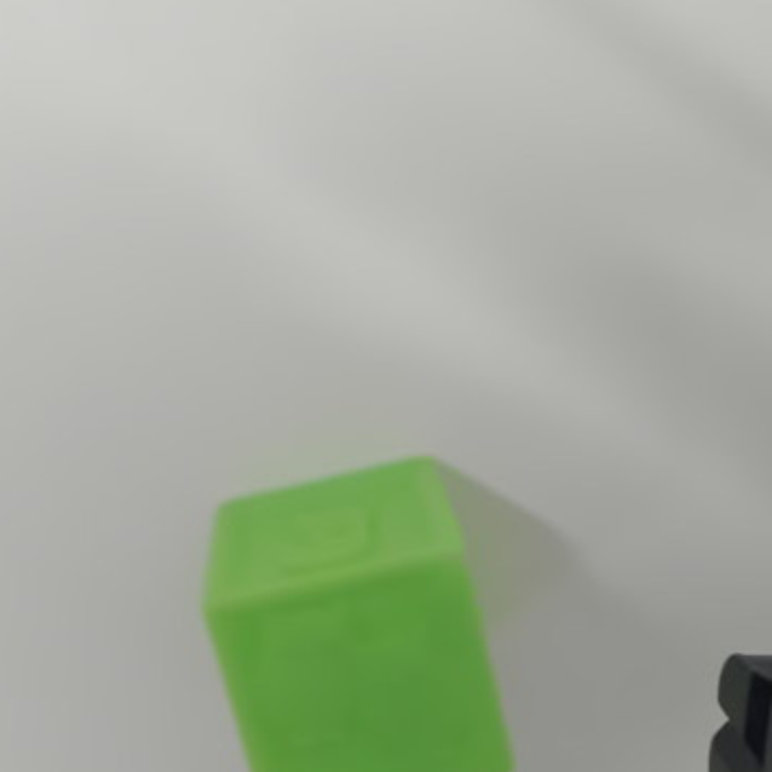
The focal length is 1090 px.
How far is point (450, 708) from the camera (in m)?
0.21
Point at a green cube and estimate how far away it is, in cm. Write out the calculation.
Position in the image: (342, 615)
Opposite edges: (222, 670), (478, 612)
Size in the image = sqrt((478 - 222)^2 + (670 - 612)^2) = 262 px
Real size ≈ 4.9 cm
Depth = focal length * real size / size in the image = 1090 * 4.9 / 262 = 20.4 cm
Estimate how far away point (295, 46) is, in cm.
23.3
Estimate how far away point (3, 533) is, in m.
0.26
